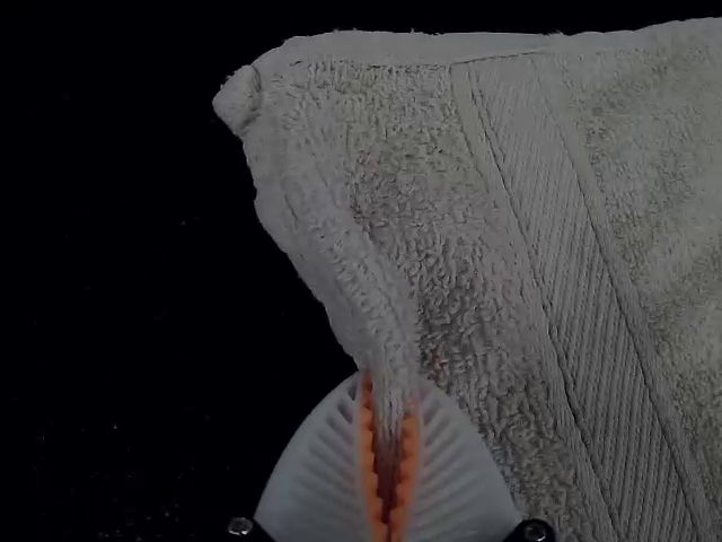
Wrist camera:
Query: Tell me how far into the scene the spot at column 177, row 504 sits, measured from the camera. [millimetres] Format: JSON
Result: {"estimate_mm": 105}
